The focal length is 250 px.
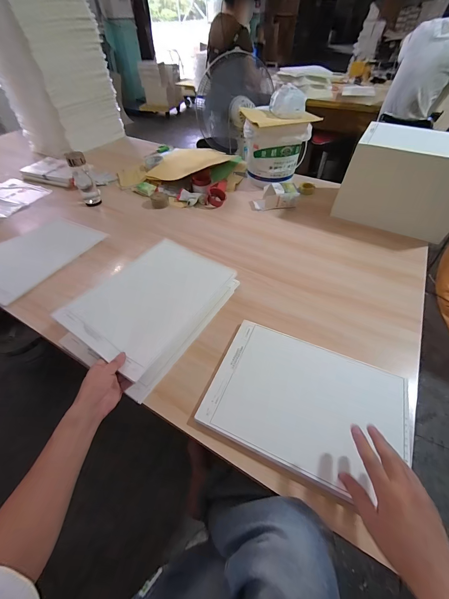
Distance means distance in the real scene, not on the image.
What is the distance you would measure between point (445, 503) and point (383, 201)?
4.301 ft

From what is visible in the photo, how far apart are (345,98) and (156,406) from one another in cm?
277.5

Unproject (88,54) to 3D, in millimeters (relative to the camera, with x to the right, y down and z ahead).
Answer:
(-621, -1122, 1144)

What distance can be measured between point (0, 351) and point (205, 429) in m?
1.24

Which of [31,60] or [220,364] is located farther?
[31,60]

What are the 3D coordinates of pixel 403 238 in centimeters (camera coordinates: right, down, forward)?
(62.3, -21.1, 86.9)

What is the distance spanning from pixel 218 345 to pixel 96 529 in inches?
38.69

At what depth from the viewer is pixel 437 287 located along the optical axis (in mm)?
1633

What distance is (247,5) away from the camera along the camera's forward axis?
1731 mm

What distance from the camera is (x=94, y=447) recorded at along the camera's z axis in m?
1.03

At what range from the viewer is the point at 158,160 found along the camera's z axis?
115.3 cm

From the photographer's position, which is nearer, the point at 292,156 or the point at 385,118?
the point at 292,156

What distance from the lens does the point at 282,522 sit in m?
0.37

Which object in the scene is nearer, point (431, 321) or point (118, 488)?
point (118, 488)

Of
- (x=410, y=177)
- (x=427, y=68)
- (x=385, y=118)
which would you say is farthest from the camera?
(x=385, y=118)

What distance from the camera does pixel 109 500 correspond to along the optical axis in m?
1.04

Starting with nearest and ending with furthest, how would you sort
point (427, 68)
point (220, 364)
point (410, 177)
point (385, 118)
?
point (220, 364) → point (410, 177) → point (427, 68) → point (385, 118)

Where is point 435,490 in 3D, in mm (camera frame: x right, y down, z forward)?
(939, 849, 1112)

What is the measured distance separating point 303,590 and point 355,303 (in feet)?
1.83

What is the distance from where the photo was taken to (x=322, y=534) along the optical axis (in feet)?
1.16

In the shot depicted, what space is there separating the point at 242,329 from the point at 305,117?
85.6 centimetres

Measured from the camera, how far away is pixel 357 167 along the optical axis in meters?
0.82

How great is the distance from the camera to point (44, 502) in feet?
1.18
